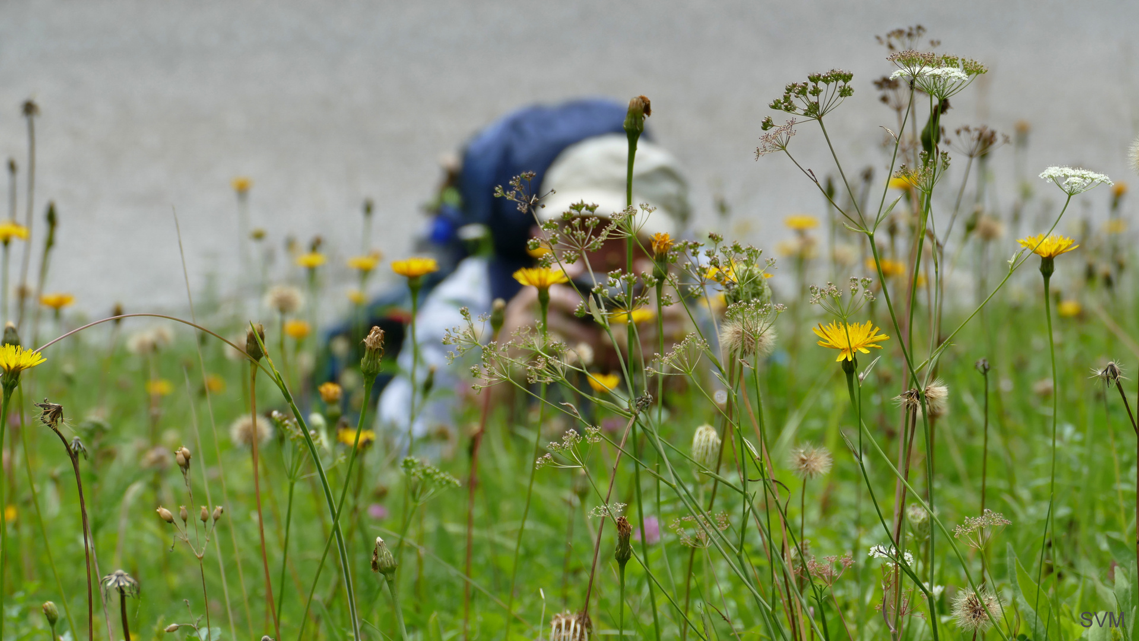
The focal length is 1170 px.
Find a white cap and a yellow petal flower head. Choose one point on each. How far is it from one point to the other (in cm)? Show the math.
White cap: at (608, 182), depth ≈ 140.6 cm
Yellow petal flower head: at (849, 338), depth ≈ 53.3 cm
Difference across the image ≈ 19.2 cm
Depth difference = 140.6 − 53.3 = 87.3 cm
Straight-line distance = √(difference across the image² + depth difference²) = √(19.2² + 87.3²) = 89.4 cm
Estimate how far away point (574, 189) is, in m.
1.41
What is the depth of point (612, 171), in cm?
140.8
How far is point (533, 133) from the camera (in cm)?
159.9
